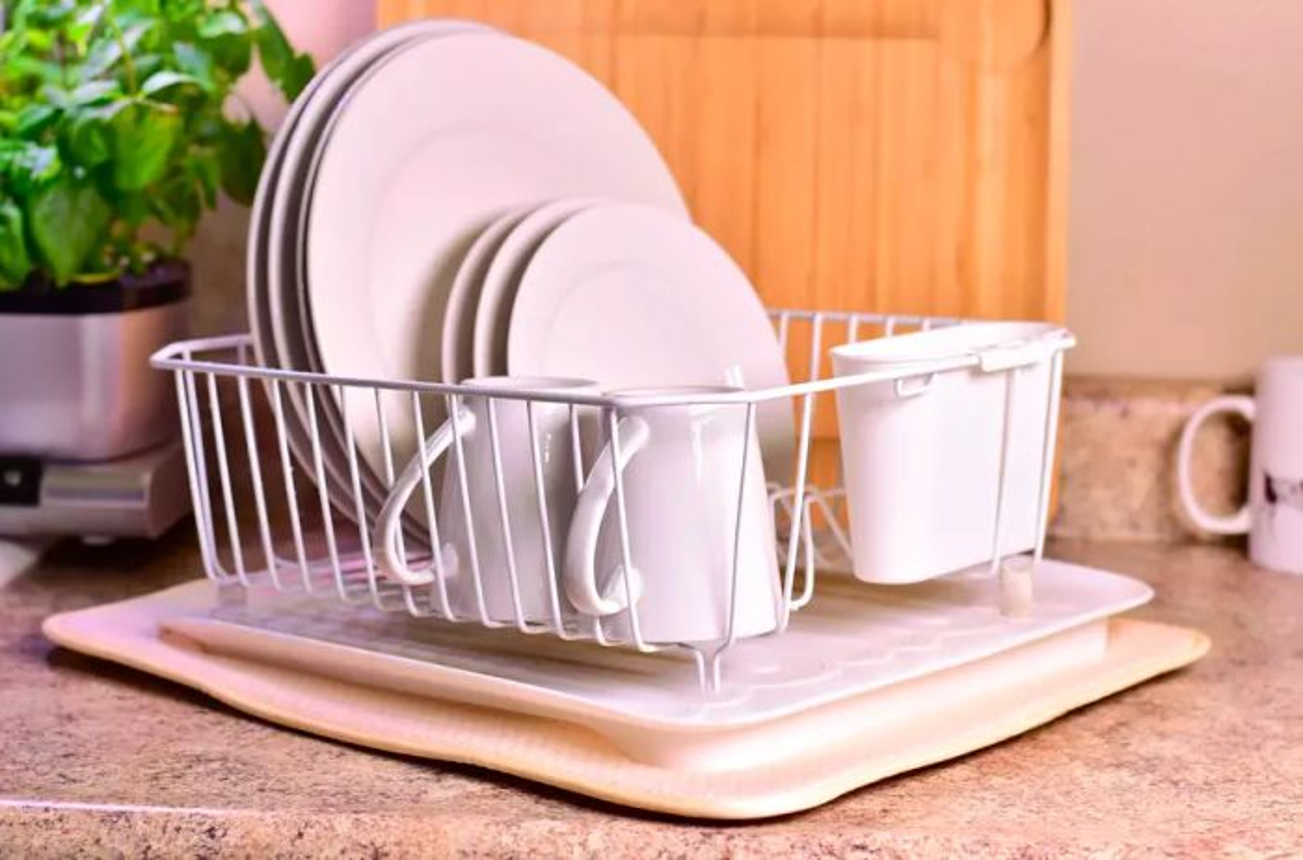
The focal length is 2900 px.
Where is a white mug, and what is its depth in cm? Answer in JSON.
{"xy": [676, 525], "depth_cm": 127.7}
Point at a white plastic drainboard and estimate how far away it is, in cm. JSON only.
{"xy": [756, 665], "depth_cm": 135.6}
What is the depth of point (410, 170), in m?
1.492
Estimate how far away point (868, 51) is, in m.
1.725
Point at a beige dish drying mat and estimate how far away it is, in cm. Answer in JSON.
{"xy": [602, 758], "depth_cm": 129.0}
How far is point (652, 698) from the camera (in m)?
1.299
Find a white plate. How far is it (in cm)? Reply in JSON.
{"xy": [287, 255], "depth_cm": 144.7}
